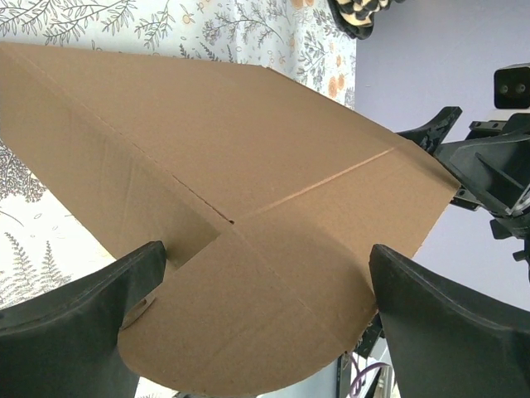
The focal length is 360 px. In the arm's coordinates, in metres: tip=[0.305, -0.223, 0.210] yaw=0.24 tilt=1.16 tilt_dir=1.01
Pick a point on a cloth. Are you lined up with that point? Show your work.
Cloth: at (2, 236)
Going straight down, the gripper lands at: (269, 247)
Error right in the picture ≈ -0.018 m
Error up in the picture ≈ -0.020 m (measured in the arm's xy plane; from this camera angle, the point appears above the landing spot)
Picture right, in the arm's axes = (cos(yaw), sin(yaw)) = (cos(0.24), sin(0.24)) = (0.971, 0.238)
Picture up, in the arm's axes = (-sin(yaw), cos(yaw)) = (-0.238, 0.971)
Move = error right × picture right + error up × picture up = -0.018 × (0.971, 0.238) + (-0.020) × (-0.238, 0.971) = (-0.013, -0.024) m
Target = tip + move = (0.305, -0.223) + (-0.013, -0.024) = (0.292, -0.247) m
Length of the move = √((-0.013)² + (-0.024)²) = 0.027 m
Lined up (within 0.02 m)? 0.027 ≥ 0.02, so no
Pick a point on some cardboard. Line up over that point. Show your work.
Cardboard: at (195, 155)
Going straight down, the gripper lands at: (269, 247)
Error right in the picture ≈ 0.000 m
Error up in the picture ≈ 0.037 m
Picture right, in the arm's axes = (cos(yaw), sin(yaw)) = (cos(0.24), sin(0.24)) = (0.971, 0.238)
Picture up, in the arm's axes = (-sin(yaw), cos(yaw)) = (-0.238, 0.971)
Move = error right × picture right + error up × picture up = 0.000 × (0.971, 0.238) + 0.037 × (-0.238, 0.971) = (-0.009, 0.036) m
Target = tip + move = (0.305, -0.223) + (-0.009, 0.036) = (0.296, -0.187) m
Length of the move = √((-0.009)² + 0.036²) = 0.037 m
Lined up to begin with (within 0.02 m)? 0.037 ≥ 0.02, so no
